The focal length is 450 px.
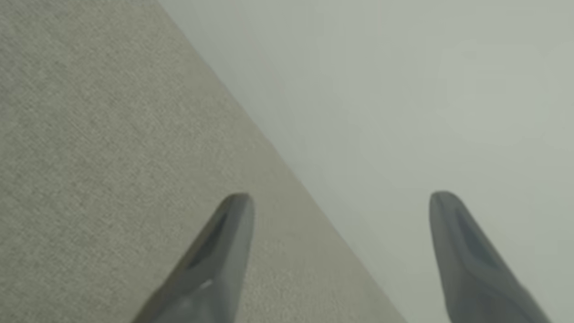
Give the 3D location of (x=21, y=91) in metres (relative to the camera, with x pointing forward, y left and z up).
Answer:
(0.229, 0.123, 0.033)

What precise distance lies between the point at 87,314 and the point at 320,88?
0.47 m

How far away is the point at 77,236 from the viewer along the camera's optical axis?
217 millimetres

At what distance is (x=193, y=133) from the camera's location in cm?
34.1

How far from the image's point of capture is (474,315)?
0.240ft

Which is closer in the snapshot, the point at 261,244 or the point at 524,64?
the point at 261,244

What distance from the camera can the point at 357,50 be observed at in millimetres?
585

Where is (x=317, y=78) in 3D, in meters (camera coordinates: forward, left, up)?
(0.611, -0.041, 0.113)

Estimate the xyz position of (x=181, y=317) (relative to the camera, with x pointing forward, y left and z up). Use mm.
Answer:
(76, 17, -26)

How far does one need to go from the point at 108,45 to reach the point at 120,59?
0.42 inches

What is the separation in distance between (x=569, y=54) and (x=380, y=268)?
1.552ft

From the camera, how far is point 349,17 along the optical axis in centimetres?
56.4

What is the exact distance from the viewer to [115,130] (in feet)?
0.89

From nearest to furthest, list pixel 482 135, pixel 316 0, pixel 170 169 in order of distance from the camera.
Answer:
1. pixel 170 169
2. pixel 316 0
3. pixel 482 135

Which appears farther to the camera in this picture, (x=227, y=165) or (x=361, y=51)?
(x=361, y=51)

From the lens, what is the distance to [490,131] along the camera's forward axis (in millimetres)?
638

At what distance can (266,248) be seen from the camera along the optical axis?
354 mm

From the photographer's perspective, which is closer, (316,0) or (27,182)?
(27,182)

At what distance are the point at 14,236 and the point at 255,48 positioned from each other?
0.44 meters

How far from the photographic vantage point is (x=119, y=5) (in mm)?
342

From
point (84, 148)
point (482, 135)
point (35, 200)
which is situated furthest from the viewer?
point (482, 135)

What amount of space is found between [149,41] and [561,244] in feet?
2.50

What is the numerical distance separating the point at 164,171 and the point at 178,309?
22.2cm
